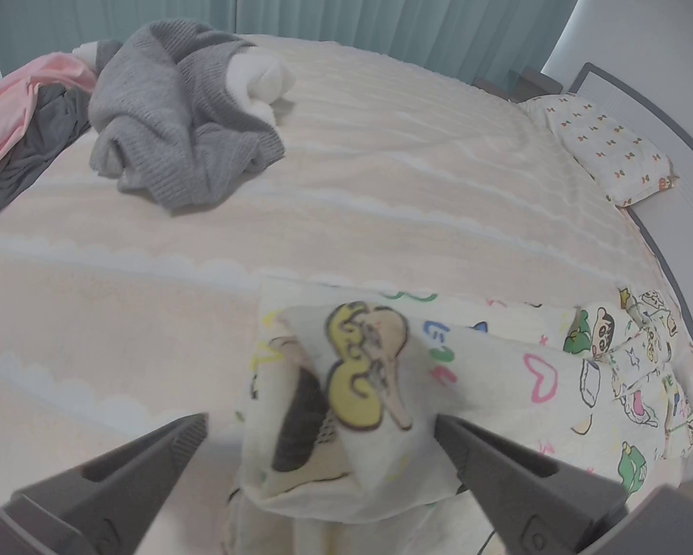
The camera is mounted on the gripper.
What's the additional depth of point [426, 86] compared with point [278, 106]?
A) 29.3 centimeters
B) 59.7 centimeters
C) 121.8 centimeters
A
Find the depth of point [502, 173].
A) 60.1 centimeters
B) 122.5 centimeters
C) 29.5 centimeters
C
which is nearer, point [437, 84] or point [434, 201]
A) point [437, 84]
B) point [434, 201]
B
Camera-to-point [194, 239] range?
A) 12.8 centimeters
B) 70.9 centimeters
C) 40.1 centimeters
D) 22.7 centimeters
A
Guess how far point [137, 422] is from the lens.
A) 3.6 centimeters
B) 7.0 centimeters
C) 13.6 centimeters
D) 26.4 centimeters
B
need distance point [437, 84] to point [194, 239]
A) 153.2 centimeters
B) 83.9 centimeters
C) 25.1 centimeters
D) 45.9 centimeters
B
Please determine how far apart point [502, 173] and point [278, 106] are.
A) 13.7 centimeters
B) 63.2 centimeters
C) 29.4 centimeters
C
